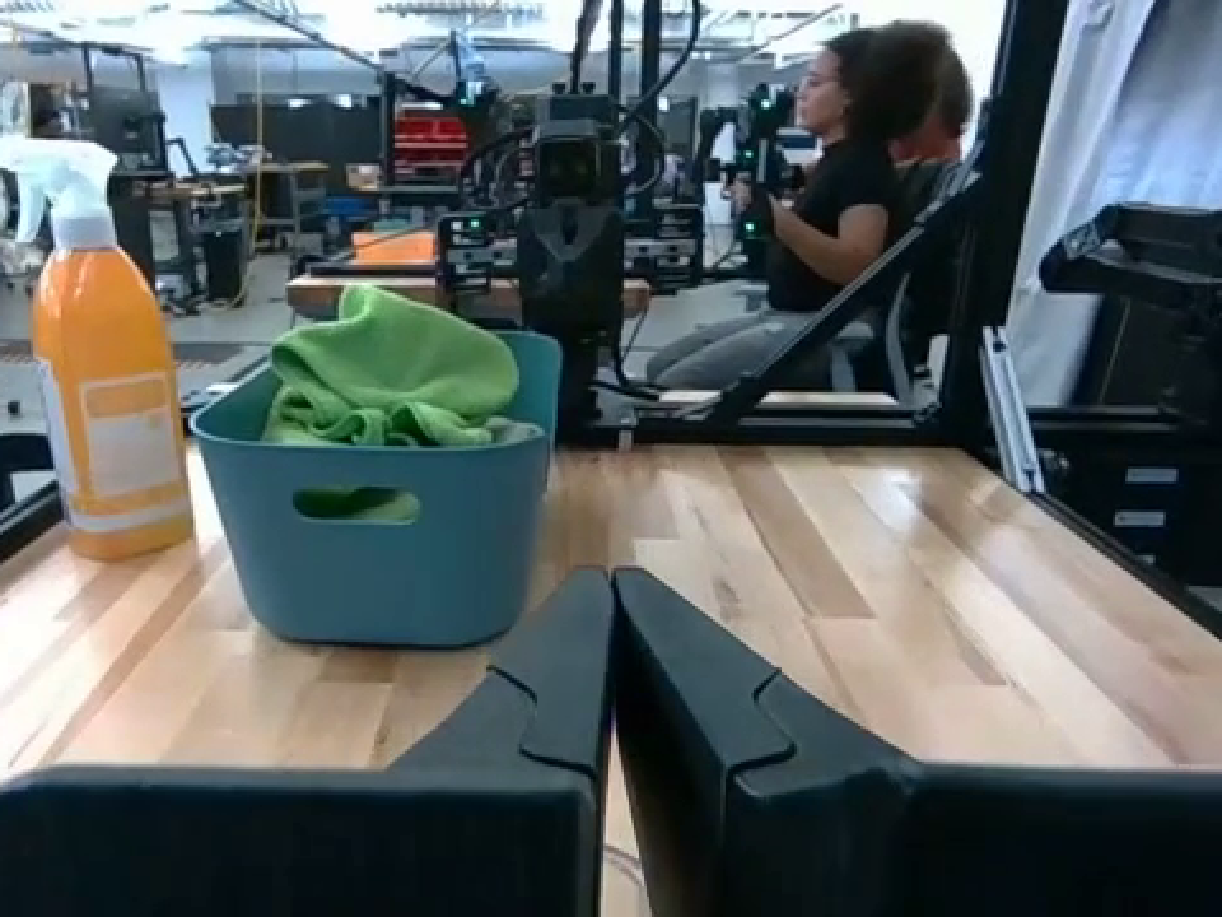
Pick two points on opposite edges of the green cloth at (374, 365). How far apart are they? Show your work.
Physical span ≈ 14.9 cm
Opposite edges: (273, 365), (515, 365)
Apparent span = 515 - 273 = 242 px
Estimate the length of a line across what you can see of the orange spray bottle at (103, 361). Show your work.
Physical span ≈ 25.4 cm
Opposite edges: (60, 142), (141, 552)
Apparent span = sqrt((141 - 60)^2 + (552 - 142)^2) = 418 px
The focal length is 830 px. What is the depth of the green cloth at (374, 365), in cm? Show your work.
Depth = focal length * physical span / apparent span = 830 * 14.9 / 242 = 51.1 cm
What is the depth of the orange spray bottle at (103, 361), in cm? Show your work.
Depth = focal length * physical span / apparent span = 830 * 25.4 / 418 = 50.4 cm
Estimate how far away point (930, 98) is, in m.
2.08
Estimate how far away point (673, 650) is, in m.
0.08
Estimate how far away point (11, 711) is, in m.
0.39
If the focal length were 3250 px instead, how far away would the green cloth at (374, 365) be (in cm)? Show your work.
Depth = focal length * physical span / apparent span = 3250 * 14.9 / 242 = 200.1 cm
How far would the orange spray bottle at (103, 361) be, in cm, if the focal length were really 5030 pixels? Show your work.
Depth = focal length * physical span / apparent span = 5030 * 25.4 / 418 = 305.7 cm
